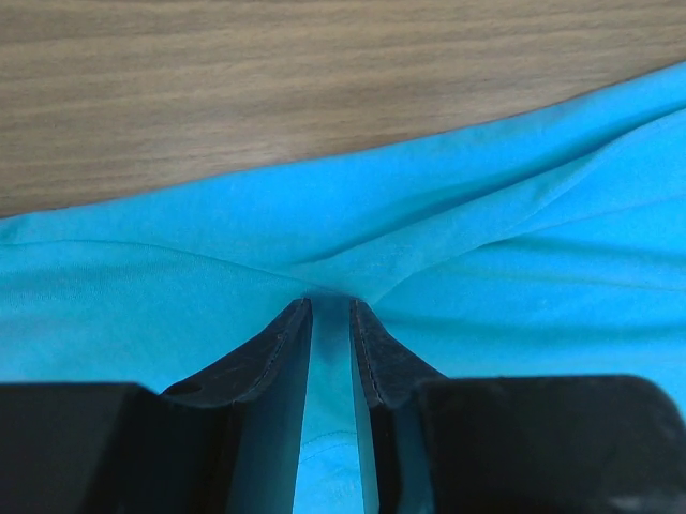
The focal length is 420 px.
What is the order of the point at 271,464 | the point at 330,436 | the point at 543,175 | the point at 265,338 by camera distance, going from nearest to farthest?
the point at 271,464 < the point at 265,338 < the point at 543,175 < the point at 330,436

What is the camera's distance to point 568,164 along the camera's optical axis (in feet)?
0.504

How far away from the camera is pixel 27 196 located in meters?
0.164

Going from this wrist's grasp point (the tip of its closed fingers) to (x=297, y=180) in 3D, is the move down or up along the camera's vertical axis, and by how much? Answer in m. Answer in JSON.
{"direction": "up", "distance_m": 0.048}

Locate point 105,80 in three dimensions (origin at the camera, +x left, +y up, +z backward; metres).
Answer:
(0.090, 0.068, -0.155)

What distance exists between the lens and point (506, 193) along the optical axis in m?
0.154

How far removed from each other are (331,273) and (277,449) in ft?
0.295

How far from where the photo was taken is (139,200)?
0.529 ft

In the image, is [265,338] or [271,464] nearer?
[271,464]

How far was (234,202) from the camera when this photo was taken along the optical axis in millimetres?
160

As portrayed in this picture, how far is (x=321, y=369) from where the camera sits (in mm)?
172

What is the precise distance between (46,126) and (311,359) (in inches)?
5.35

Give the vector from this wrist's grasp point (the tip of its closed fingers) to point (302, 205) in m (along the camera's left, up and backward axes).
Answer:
(0.011, 0.038, -0.011)

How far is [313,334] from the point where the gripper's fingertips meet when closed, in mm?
23

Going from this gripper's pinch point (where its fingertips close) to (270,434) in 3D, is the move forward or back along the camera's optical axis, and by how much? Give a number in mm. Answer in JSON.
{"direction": "back", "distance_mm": 81}

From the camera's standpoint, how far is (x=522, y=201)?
0.501 feet

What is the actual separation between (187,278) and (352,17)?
0.375 ft

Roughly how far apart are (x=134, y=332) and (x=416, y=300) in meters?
0.112

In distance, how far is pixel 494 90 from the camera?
0.157 metres

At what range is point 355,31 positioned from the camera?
0.152 metres

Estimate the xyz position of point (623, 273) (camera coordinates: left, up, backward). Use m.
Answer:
(-0.111, -0.004, -0.166)

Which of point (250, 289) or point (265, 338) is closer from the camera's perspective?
point (265, 338)

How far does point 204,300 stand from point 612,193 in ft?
0.526

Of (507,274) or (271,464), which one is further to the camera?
(507,274)

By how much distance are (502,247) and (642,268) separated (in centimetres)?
5.8

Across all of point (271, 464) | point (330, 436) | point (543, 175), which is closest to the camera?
point (271, 464)

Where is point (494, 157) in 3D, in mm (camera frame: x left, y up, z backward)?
(-56, 39, -157)
